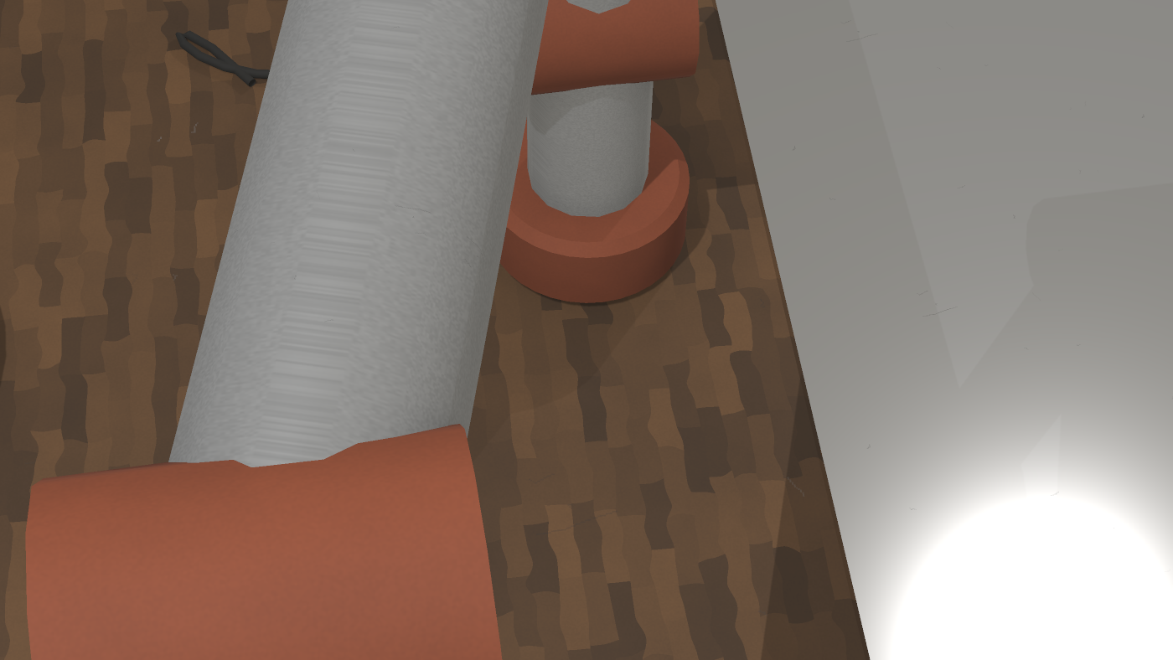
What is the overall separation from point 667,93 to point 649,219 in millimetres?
101

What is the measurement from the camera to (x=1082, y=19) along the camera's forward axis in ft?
6.881

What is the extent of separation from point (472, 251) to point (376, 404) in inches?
1.38

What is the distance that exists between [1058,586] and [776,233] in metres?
0.408

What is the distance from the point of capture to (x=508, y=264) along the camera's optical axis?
32.48 inches

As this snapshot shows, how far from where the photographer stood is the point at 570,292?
817 millimetres

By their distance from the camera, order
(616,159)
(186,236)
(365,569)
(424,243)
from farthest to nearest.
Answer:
1. (186,236)
2. (616,159)
3. (424,243)
4. (365,569)

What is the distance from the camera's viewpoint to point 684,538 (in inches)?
30.15

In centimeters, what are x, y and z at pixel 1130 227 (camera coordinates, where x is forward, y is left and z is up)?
(194.6, -48.0, 9.0)

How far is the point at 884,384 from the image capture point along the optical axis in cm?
184.2

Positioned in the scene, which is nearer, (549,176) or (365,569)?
(365,569)

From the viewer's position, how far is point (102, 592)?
30.0cm

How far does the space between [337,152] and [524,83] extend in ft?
0.140

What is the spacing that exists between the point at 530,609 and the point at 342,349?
431 millimetres

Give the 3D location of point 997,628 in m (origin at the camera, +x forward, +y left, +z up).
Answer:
(1.705, -0.317, -0.231)

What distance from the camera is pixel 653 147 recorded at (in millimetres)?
826

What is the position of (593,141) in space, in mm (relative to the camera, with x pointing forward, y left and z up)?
(773, -2, 66)

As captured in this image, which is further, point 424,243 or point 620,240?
point 620,240

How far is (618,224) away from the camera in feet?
2.638

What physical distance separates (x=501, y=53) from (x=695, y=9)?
0.368 meters

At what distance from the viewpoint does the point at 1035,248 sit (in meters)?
1.930

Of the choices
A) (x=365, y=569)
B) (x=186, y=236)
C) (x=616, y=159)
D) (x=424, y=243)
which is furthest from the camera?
(x=186, y=236)
